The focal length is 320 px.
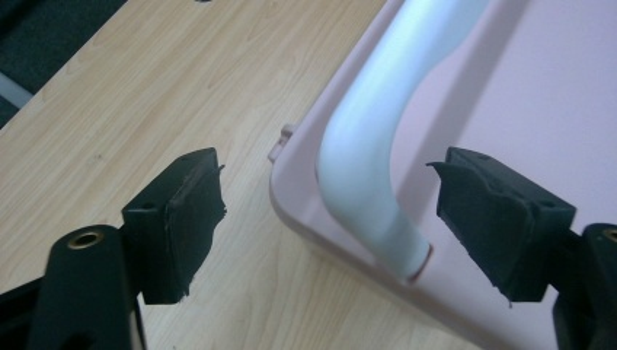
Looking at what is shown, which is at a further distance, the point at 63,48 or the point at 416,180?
the point at 63,48

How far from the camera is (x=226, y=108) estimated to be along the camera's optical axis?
0.34 meters

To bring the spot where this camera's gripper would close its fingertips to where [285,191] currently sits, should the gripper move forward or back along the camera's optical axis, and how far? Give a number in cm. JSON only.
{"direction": "forward", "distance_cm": 6.0}

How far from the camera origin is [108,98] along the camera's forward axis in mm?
359

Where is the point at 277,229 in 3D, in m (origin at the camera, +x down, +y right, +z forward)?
(0.050, -0.029, 0.289)

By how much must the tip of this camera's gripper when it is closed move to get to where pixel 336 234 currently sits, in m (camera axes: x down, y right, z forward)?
(0.034, 0.009, 0.048)

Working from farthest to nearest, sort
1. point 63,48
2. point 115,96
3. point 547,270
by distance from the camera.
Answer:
point 63,48 > point 115,96 > point 547,270

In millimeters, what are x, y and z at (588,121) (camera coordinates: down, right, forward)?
(-32, 167, 187)

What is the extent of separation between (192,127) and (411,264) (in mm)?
274

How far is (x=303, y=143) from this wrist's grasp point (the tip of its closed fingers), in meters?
0.07

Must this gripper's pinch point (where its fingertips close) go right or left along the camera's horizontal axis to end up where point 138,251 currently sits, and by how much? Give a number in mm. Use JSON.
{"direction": "left", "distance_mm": 44}

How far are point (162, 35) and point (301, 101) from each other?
0.20 m

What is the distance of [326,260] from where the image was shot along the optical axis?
276 millimetres

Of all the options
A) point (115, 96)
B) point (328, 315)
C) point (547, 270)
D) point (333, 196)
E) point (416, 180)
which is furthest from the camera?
point (115, 96)

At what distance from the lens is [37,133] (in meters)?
0.35

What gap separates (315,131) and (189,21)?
0.31 meters

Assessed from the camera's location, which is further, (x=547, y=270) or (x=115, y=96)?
(x=115, y=96)

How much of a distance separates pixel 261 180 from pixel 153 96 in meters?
0.17

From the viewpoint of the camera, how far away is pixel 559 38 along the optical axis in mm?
205

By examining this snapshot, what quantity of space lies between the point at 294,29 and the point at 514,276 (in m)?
0.36

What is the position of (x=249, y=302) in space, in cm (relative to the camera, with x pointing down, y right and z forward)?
(10.8, -5.0, 26.9)

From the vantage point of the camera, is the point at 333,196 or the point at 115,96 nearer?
the point at 333,196

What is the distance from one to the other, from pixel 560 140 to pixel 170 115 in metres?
0.34

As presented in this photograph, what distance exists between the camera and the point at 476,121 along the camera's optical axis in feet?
0.63

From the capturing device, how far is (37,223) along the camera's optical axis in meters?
0.31

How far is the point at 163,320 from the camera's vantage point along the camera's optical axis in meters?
0.27

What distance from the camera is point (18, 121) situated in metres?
0.35
